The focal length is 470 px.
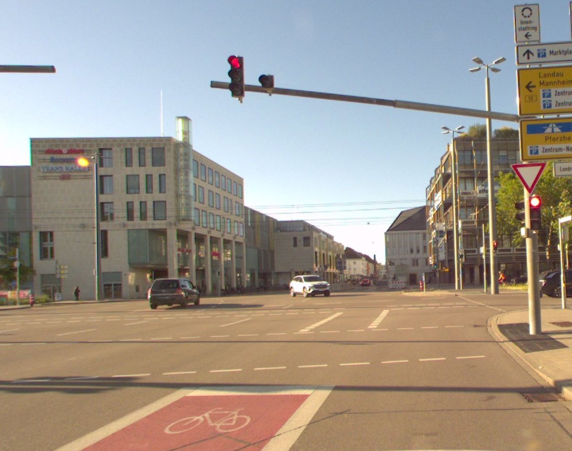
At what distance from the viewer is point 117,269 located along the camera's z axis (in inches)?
2733

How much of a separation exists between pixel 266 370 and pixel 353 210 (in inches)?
1187

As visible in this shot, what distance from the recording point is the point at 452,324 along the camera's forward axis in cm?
1282

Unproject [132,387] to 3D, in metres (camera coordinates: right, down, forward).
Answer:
(-2.03, 2.27, 7.30)

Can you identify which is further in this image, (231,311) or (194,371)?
(231,311)

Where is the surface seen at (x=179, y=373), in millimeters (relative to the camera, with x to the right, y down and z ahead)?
(-1599, 2362, 8164)

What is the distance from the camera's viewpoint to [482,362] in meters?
7.19

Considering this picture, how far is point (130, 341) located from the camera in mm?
12973

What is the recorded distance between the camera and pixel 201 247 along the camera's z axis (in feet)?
277

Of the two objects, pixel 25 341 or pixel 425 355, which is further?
pixel 25 341

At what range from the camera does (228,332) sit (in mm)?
13775

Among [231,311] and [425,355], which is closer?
[425,355]

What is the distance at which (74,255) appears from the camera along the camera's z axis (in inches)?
2786

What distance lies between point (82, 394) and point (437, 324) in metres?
9.12

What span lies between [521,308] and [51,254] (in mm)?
65849

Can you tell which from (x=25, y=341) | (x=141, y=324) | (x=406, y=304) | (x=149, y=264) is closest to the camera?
(x=25, y=341)

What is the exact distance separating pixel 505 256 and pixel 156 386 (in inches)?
2466

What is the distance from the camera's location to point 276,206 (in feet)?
117

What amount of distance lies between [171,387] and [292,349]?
339cm

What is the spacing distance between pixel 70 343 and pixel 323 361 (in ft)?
24.4

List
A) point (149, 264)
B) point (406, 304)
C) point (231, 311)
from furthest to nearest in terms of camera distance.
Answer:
point (149, 264) → point (231, 311) → point (406, 304)

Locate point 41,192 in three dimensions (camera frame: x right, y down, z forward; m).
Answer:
(-29.33, -3.66, 72.46)

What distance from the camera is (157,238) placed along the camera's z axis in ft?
236
